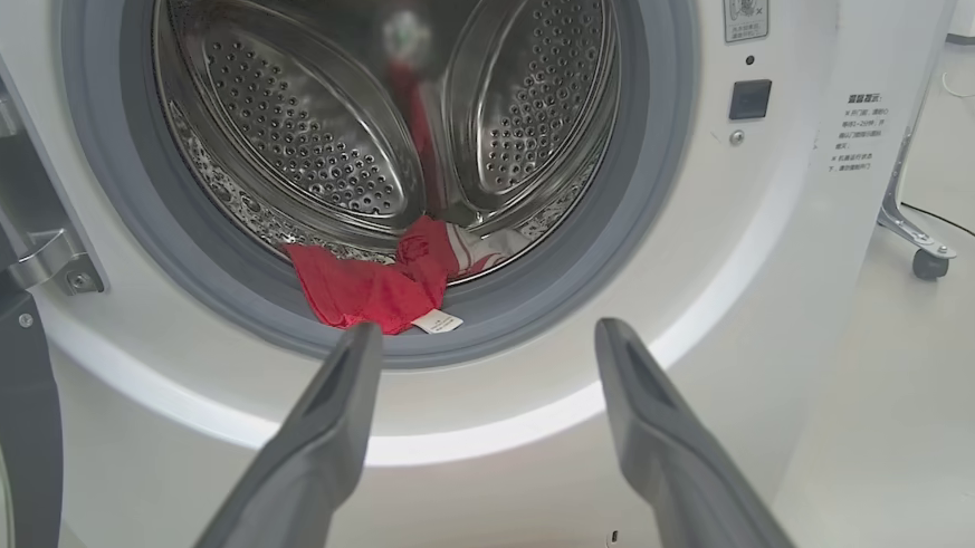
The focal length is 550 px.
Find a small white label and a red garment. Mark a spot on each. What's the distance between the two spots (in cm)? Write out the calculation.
Small white label: at (437, 321), depth ≈ 37.1 cm
Red garment: at (357, 291), depth ≈ 35.5 cm
Difference in the image plane ≈ 5.4 cm
Depth difference = 37.1 − 35.5 = 1.6 cm
Straight-line distance = √(difference in the image plane² + depth difference²) = √(5.4² + 1.6²) = 5.6 cm
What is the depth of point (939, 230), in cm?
110.0
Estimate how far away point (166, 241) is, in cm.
31.8
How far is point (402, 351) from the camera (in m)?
0.38
